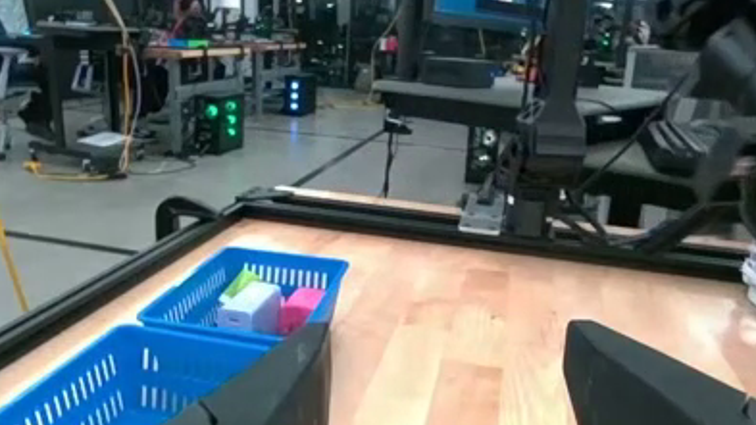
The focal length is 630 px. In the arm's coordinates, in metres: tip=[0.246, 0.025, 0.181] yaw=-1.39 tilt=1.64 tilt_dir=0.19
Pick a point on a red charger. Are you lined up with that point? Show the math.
Red charger: at (299, 304)
Spot straight below the gripper: below the image
Error right in the image: about -0.075 m
Error up in the image: about 0.381 m
Image right, in the arm's axes = (cos(yaw), sin(yaw)) = (cos(-1.39), sin(-1.39)) = (0.180, -0.984)
Image up, in the arm's axes = (-sin(yaw), cos(yaw)) = (0.984, 0.180)
Move = error right * image right + error up * image up = -0.075 * (0.180, -0.984) + 0.381 * (0.984, 0.180) = (0.361, 0.142) m
Target = tip + move = (0.246, 0.025) + (0.361, 0.142) = (0.607, 0.167) m
Distance to move = sqrt(0.361^2 + 0.142^2) = 0.388 m
Lined up (within 0.02 m)? 0.388 >= 0.02, so no
